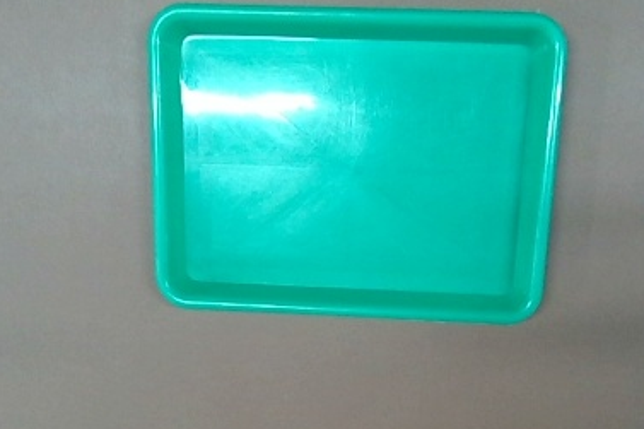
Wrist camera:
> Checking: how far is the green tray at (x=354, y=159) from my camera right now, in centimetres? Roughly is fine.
About 57 cm.
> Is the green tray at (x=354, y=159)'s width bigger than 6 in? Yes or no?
yes
